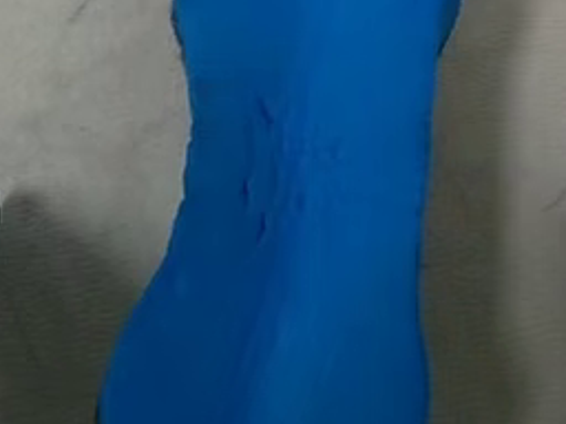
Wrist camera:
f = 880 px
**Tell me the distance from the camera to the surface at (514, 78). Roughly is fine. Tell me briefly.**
0.12 meters from the camera.

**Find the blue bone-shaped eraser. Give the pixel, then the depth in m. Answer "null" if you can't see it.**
(292, 215), 0.09 meters

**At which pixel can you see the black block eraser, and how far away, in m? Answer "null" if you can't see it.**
null

